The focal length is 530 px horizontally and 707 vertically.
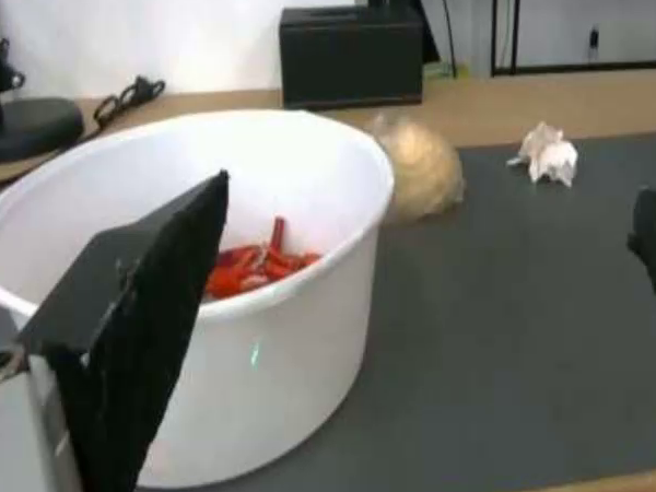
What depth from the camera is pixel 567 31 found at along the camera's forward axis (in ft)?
9.978

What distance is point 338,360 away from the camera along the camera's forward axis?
29.5 cm

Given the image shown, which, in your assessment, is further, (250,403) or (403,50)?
(403,50)

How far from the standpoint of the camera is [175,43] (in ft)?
2.805

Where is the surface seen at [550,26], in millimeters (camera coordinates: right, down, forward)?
(1358, -1003, 3034)

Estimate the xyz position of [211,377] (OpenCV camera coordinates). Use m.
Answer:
(-0.052, 0.044, 0.250)

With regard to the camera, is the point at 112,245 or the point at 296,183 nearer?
the point at 112,245

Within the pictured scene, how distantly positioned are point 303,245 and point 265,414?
16.2 cm

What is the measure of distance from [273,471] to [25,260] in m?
0.168

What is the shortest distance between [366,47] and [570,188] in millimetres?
334

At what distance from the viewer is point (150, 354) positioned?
0.320 feet

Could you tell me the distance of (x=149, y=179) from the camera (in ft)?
1.350

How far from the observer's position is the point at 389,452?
0.961 feet

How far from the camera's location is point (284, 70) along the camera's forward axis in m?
0.736

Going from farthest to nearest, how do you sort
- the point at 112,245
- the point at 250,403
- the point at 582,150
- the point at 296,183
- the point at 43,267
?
the point at 582,150
the point at 296,183
the point at 43,267
the point at 250,403
the point at 112,245

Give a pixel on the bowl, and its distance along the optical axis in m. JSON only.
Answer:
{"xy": [291, 369], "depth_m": 0.268}

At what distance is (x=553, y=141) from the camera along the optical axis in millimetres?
512

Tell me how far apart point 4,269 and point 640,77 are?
883 millimetres
